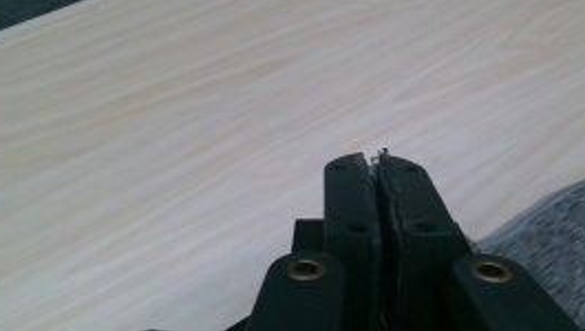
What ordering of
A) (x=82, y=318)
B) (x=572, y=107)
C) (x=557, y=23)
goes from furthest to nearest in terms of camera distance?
1. (x=557, y=23)
2. (x=572, y=107)
3. (x=82, y=318)

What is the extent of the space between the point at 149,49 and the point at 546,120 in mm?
228

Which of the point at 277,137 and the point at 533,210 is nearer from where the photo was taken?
the point at 533,210

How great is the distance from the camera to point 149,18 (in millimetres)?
308

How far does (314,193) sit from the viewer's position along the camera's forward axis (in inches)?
9.14

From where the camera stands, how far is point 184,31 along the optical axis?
29.8 cm

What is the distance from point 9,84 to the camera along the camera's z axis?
29.0 cm

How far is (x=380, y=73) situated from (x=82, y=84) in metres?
0.17

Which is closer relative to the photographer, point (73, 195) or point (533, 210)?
point (533, 210)

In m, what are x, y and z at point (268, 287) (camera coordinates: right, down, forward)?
(-0.003, 0.018, 0.069)

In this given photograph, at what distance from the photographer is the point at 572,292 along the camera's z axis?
19.4cm

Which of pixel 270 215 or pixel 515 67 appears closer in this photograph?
pixel 270 215

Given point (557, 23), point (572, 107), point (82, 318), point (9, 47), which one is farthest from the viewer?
point (9, 47)

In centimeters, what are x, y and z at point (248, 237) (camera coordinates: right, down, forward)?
(-2.0, 3.3, 22.4)

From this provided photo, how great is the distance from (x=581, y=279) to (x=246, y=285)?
14.6 cm

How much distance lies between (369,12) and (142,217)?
177 mm

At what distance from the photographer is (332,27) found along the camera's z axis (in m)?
0.29

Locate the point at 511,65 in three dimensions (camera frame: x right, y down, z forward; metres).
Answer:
(0.123, -0.056, 0.260)

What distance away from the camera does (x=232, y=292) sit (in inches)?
8.32

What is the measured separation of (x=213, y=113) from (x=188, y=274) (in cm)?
8.9

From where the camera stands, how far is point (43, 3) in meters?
1.34

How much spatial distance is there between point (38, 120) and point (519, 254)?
0.26 metres

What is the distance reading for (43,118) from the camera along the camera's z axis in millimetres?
274
